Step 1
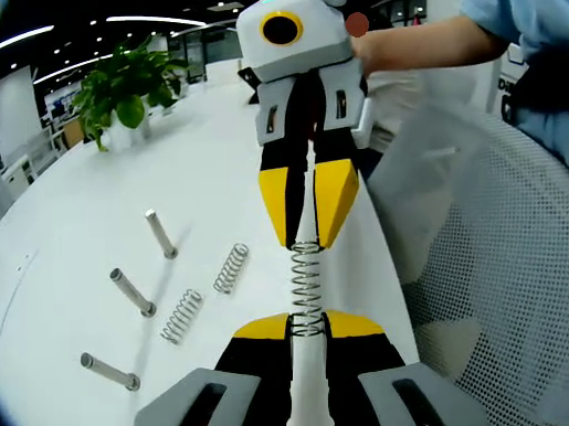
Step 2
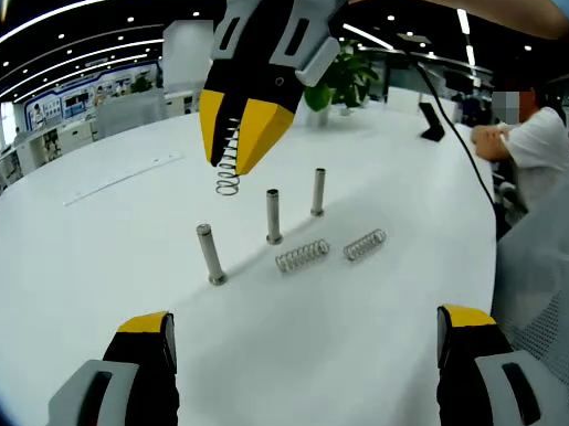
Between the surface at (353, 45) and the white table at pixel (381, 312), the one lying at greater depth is the surface at (353, 45).
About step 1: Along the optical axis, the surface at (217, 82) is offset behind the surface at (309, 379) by forty-three inches.
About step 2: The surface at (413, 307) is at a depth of seven inches.
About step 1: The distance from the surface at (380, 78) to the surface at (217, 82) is thirty-nine inches.
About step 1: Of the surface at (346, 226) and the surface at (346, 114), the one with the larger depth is the surface at (346, 226).
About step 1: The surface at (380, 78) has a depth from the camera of twenty-five inches.
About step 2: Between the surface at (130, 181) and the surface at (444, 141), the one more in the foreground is the surface at (130, 181).
